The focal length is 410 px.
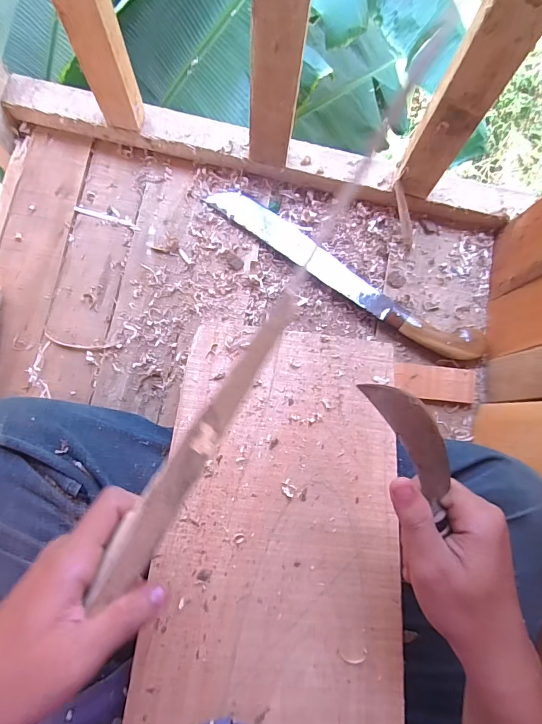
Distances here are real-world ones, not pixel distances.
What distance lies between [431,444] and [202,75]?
1.244 metres

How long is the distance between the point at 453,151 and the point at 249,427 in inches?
16.00

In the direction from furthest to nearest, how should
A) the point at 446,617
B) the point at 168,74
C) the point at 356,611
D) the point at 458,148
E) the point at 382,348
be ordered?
the point at 168,74, the point at 458,148, the point at 382,348, the point at 356,611, the point at 446,617

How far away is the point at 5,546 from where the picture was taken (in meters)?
0.296

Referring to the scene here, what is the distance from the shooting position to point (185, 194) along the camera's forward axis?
0.586m

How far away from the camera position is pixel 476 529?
0.791 feet

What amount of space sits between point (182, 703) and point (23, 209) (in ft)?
1.972

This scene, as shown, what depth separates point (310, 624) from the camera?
12.54 inches

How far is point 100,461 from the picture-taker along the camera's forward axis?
333mm

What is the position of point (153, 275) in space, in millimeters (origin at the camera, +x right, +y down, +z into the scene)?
(-163, -119, 569)

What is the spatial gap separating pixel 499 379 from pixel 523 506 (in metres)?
0.216

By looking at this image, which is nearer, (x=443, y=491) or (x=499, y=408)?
(x=443, y=491)

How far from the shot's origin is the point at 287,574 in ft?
1.076

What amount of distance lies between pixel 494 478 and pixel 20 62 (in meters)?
1.518

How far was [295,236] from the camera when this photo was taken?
0.581 meters

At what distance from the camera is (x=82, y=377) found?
0.549 metres

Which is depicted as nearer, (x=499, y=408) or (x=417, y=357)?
(x=499, y=408)

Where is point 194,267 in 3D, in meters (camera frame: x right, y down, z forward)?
(-0.108, -0.133, 0.576)

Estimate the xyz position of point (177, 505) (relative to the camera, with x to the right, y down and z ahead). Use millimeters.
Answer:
(-50, 76, 218)

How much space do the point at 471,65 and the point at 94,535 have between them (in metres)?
0.497

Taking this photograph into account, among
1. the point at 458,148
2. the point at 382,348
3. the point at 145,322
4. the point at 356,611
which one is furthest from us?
the point at 145,322

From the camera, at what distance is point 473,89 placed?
0.403m

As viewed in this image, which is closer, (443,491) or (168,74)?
(443,491)
